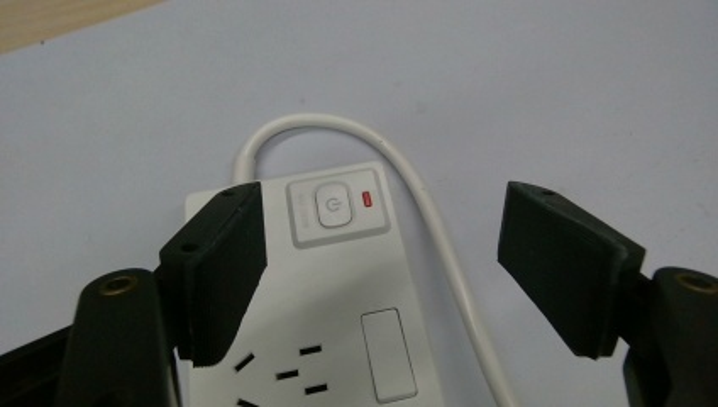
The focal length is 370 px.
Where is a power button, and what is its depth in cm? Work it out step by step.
Location: (332, 206)
Edges: (318, 207), (349, 201)
Apparent size = √((349 − 318)² + (207 − 201)²) = 32 px
Actual size ≈ 1.3 cm
Depth = focal length × actual size / apparent size = 370 × 1.3 / 32 = 15.0 cm
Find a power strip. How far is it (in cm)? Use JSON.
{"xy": [327, 297], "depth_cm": 13.6}
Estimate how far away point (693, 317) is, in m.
0.061
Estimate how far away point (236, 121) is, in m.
0.195
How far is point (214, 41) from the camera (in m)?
0.217
